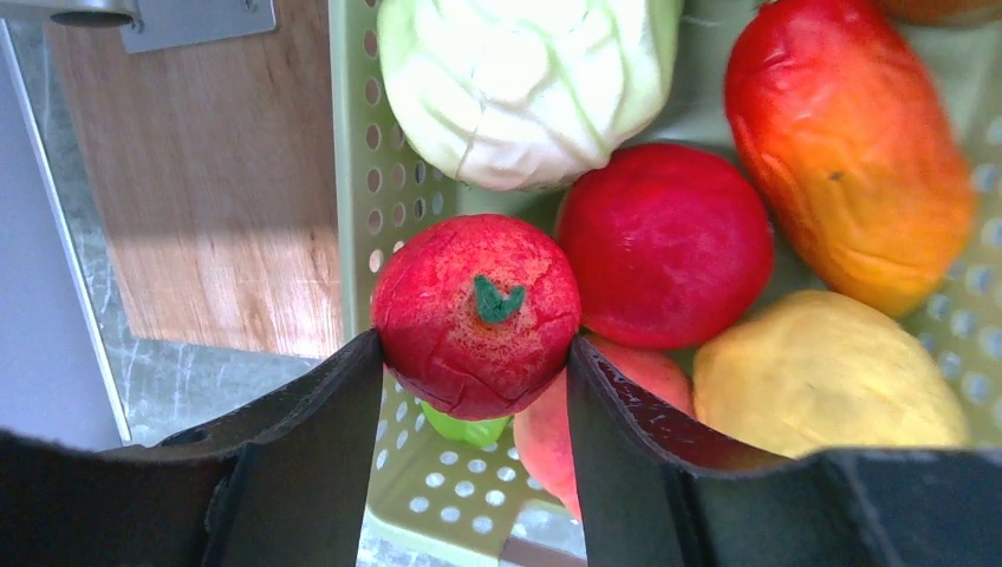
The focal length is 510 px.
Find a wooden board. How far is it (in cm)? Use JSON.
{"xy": [203, 118], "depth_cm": 26.9}
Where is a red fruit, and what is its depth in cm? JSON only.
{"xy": [474, 336], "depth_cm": 12.9}
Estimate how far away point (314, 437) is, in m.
0.086
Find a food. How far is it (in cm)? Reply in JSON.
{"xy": [853, 162], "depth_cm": 14.9}
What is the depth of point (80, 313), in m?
0.410
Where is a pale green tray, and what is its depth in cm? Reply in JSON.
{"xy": [450, 490], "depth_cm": 22.8}
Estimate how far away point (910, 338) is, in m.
0.150
